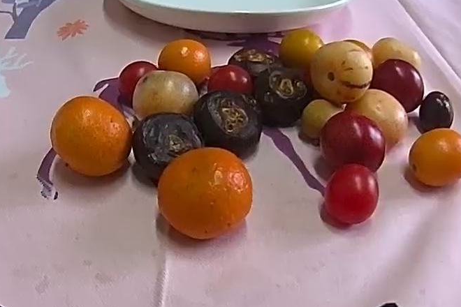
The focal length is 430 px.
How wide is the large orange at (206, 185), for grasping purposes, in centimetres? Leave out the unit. 4.5
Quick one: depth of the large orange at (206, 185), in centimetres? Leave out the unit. 19.7
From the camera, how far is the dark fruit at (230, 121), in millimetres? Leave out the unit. 248
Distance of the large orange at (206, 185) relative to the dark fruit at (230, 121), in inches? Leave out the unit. 2.6
